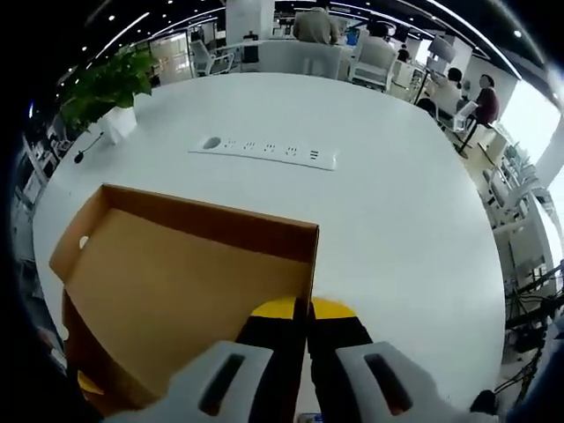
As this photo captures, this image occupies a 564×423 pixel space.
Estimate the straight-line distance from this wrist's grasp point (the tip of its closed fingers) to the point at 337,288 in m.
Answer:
0.096

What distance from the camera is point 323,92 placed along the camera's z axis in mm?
537

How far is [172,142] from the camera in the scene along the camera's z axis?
350mm

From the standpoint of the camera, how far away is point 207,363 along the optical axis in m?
0.045

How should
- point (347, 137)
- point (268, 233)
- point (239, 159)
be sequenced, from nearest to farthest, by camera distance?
point (268, 233) < point (239, 159) < point (347, 137)

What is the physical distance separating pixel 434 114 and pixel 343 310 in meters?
3.014

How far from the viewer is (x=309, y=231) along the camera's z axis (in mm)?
131

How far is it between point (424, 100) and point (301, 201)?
305.4cm

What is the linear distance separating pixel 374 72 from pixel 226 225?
7.517 ft

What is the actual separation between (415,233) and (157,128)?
0.693m

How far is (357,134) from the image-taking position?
392 millimetres

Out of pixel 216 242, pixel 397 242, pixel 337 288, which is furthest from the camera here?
pixel 397 242

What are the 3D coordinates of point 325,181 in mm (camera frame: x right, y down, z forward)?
(47, -56, 300)

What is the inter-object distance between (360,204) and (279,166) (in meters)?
0.149

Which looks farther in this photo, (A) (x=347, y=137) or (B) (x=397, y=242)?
(A) (x=347, y=137)

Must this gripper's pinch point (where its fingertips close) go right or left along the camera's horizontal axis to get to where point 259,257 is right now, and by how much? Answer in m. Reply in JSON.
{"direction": "left", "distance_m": 0.044}

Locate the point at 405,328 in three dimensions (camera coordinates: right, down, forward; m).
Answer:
(0.142, 0.146, 0.179)

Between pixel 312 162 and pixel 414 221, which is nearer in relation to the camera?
pixel 414 221

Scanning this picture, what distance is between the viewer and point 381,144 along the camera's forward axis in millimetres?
382

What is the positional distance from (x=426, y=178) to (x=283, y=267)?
0.374 m

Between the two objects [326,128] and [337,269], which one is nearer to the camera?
[337,269]

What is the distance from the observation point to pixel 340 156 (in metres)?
0.338

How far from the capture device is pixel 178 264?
0.476ft

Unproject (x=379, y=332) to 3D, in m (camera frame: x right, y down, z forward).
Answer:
(0.101, 0.142, 0.179)

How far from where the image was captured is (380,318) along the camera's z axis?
7.43 inches

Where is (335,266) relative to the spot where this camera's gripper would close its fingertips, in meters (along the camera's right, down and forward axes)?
(0.037, 0.008, 0.097)

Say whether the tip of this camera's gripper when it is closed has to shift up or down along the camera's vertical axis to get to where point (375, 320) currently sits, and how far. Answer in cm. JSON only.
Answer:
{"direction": "down", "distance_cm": 7.2}
